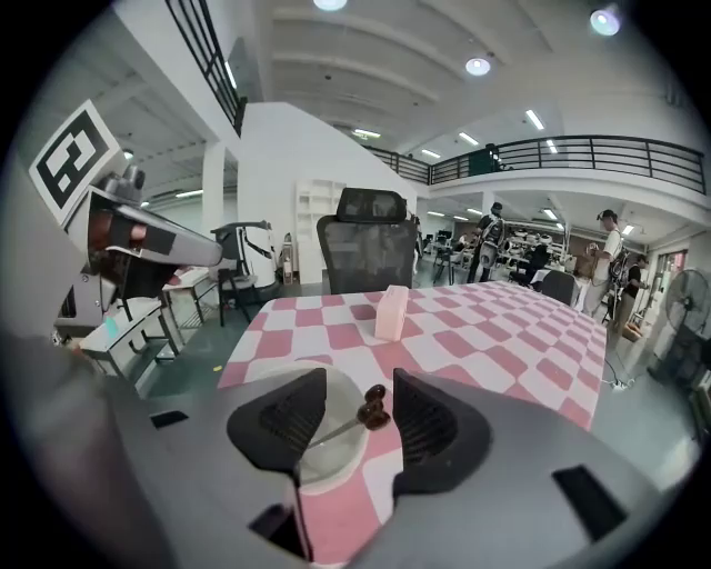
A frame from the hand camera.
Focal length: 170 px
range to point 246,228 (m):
2.06
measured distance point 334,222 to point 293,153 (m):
3.60
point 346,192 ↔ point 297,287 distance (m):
2.83
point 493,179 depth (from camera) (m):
3.77
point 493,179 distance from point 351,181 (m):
4.27
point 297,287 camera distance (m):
3.32
